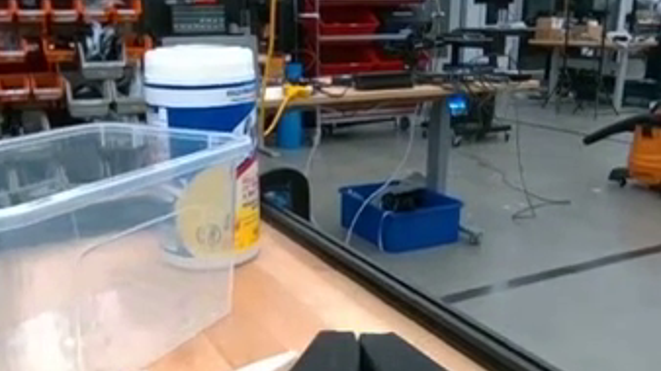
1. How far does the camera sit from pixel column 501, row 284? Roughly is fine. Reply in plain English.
2.5 meters, roughly.
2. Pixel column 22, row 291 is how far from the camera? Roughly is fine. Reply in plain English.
Looks like 0.3 meters.
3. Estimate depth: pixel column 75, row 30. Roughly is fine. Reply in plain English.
Depth: 2.2 meters.
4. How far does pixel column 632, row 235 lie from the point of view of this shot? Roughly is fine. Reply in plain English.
3.1 meters from the camera.
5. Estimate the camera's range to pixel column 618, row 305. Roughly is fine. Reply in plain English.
2.4 meters or so.
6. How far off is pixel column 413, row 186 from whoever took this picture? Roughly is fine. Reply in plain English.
Somewhere near 3.1 meters.
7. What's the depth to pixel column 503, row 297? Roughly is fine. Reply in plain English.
The depth is 2.4 meters.
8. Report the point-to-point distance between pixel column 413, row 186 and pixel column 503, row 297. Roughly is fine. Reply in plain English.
Best guess: 0.8 meters.
